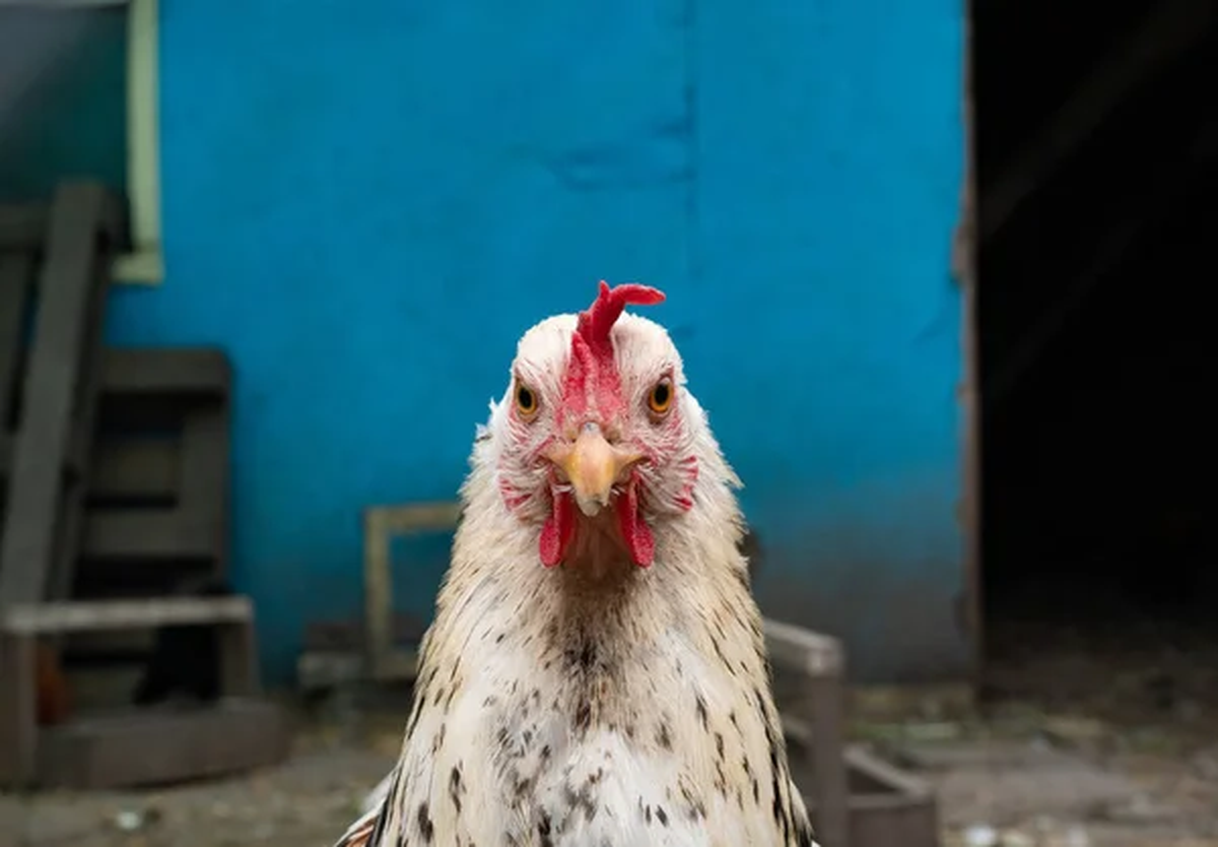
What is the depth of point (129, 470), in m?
5.066
